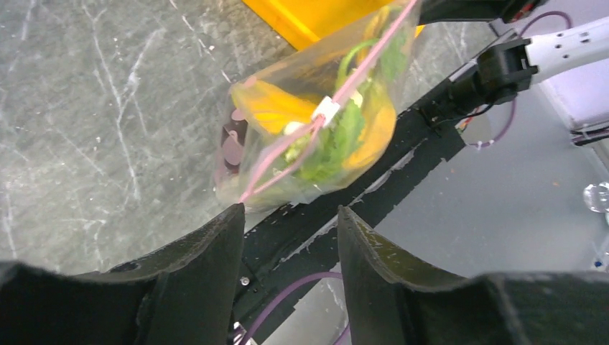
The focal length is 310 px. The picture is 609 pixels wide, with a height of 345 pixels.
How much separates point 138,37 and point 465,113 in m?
0.57

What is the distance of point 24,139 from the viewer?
366mm

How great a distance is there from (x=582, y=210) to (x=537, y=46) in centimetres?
44.5

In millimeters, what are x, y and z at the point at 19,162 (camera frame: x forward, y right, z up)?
(360, -334, 14)

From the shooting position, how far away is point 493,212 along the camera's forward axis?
588mm

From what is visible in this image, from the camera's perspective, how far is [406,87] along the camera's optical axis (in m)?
0.58

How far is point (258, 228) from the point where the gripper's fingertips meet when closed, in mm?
299

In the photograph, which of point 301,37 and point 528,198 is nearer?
point 301,37

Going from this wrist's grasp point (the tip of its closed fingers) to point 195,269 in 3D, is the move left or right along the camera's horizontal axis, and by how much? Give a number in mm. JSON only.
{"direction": "left", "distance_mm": 23}

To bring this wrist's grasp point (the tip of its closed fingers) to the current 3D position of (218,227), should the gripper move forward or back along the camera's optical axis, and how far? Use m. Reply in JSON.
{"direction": "back", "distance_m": 0.039}

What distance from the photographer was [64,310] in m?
0.04

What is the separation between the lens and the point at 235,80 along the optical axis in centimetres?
47.0

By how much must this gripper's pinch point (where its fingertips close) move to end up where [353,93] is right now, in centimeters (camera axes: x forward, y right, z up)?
(4.1, 3.7, 6.7)

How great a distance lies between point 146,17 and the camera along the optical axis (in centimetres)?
44.3

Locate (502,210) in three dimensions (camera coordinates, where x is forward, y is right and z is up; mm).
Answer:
(597, 386, -69)

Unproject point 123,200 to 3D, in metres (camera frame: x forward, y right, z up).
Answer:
(0.388, -0.227, -0.033)

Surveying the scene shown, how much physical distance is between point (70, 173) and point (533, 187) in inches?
31.99

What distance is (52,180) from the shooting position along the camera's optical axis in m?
0.37

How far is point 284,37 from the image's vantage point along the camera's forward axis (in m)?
0.51

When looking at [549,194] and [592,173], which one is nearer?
[549,194]

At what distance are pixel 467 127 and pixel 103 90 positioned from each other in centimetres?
62.3

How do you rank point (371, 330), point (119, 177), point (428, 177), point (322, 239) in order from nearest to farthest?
point (371, 330), point (119, 177), point (322, 239), point (428, 177)

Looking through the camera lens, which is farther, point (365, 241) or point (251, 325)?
point (251, 325)

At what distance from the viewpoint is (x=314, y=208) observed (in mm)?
469

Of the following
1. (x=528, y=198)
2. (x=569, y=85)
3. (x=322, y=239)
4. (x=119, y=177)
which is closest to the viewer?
(x=119, y=177)

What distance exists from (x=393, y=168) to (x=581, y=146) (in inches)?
21.33

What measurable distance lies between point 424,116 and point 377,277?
0.56 metres
